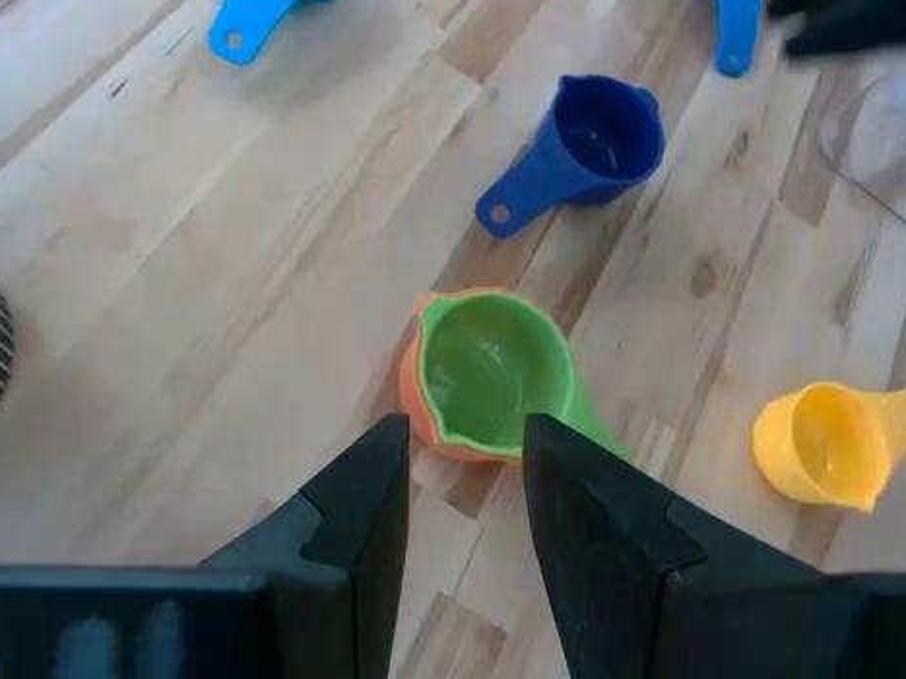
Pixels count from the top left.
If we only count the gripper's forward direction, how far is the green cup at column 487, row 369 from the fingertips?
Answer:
9.0 inches
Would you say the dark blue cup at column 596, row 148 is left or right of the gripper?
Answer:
right
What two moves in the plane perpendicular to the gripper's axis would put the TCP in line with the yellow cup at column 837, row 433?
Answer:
10.0 inches to the right, 5.4 inches down
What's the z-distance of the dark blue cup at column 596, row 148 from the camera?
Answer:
16.6 inches
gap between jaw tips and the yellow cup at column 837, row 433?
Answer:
15.1 inches
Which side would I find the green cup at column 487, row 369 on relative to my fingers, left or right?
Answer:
right
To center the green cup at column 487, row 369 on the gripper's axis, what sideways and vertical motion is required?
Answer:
1.1 inches to the right, 3.3 inches down
